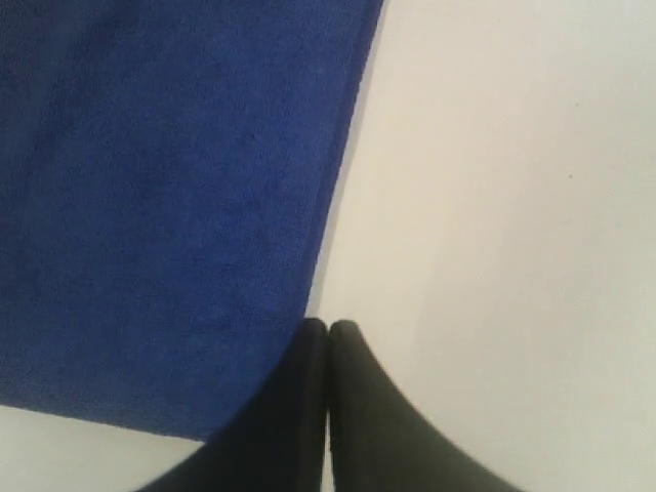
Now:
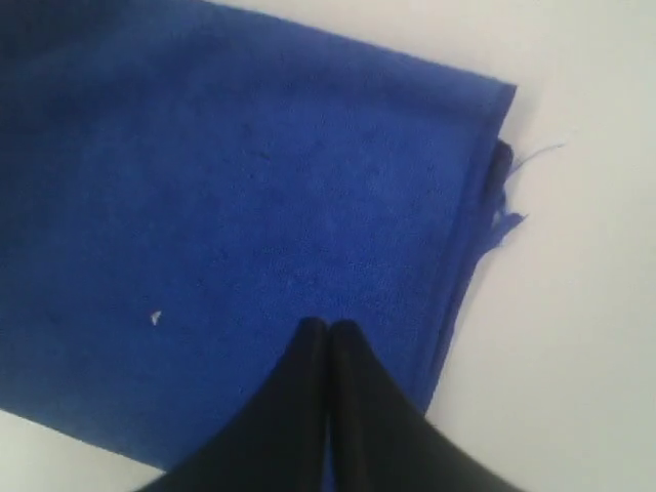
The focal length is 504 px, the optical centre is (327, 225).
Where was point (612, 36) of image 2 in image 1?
out of view
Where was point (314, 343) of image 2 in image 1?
on the gripper
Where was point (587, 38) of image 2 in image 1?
out of view
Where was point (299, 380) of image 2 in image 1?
on the gripper
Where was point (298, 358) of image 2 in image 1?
on the gripper
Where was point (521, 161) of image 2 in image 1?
out of view
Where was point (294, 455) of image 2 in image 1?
on the gripper
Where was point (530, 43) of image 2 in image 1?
out of view
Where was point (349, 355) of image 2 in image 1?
on the gripper
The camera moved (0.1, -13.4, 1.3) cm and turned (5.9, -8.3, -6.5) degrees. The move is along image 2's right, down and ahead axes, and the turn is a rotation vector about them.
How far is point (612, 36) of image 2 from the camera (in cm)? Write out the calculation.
Same point in image 1: out of view, so can't triangulate
Depth by eye ≈ 19.3 cm
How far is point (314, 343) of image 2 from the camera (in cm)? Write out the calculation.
Same point in image 1: it moves with the camera, so can't triangulate
Depth by eye ≈ 10.1 cm
